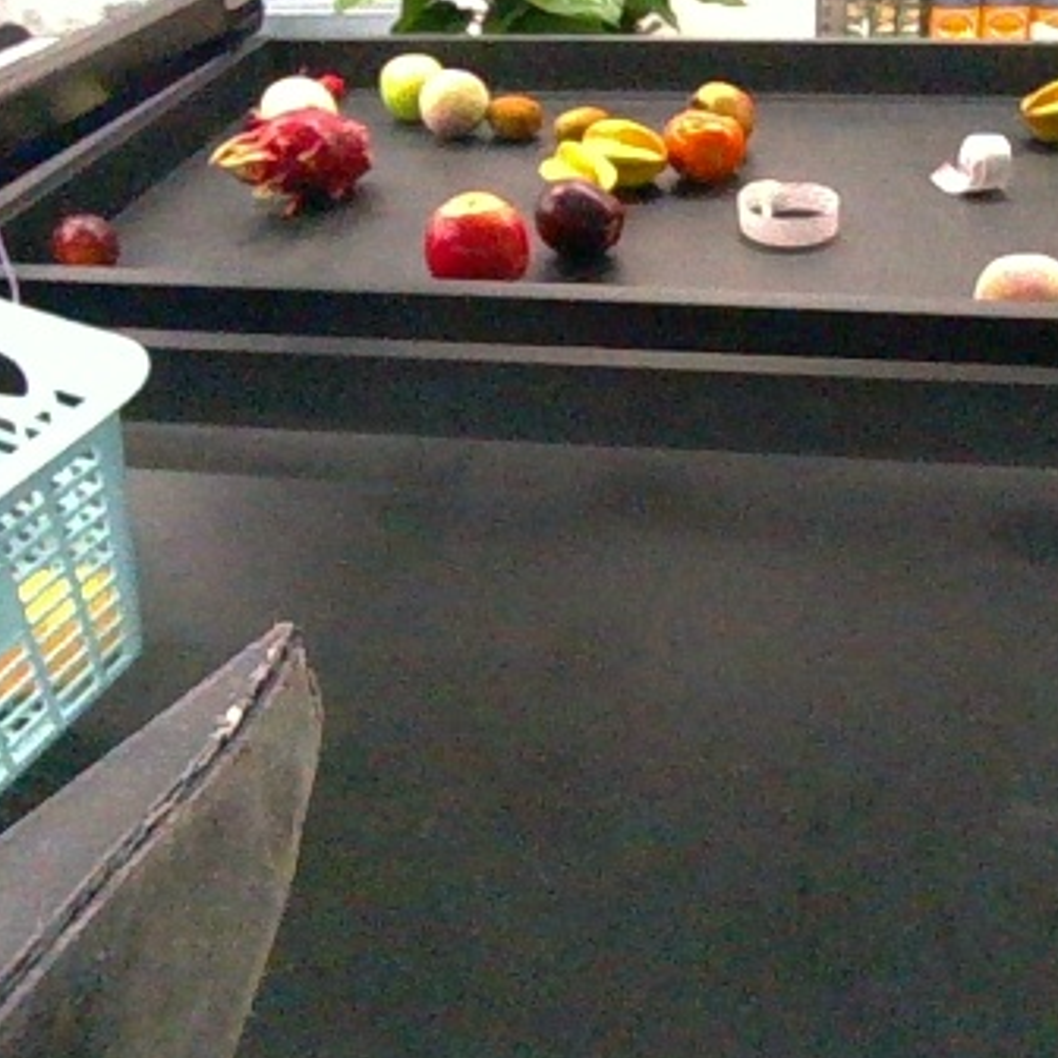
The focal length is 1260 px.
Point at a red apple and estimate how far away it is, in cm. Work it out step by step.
Pixel: (477, 240)
Edge pixels: (426, 236), (527, 236)
Size in the image = 527 - 426 = 101 px
Actual size ≈ 8.6 cm
Depth = focal length · actual size / size in the image = 1260 · 8.6 / 101 = 107.3 cm
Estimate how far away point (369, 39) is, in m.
1.653
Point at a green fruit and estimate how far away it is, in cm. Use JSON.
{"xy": [404, 73], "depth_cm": 153.0}
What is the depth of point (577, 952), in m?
0.567
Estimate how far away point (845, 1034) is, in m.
0.531
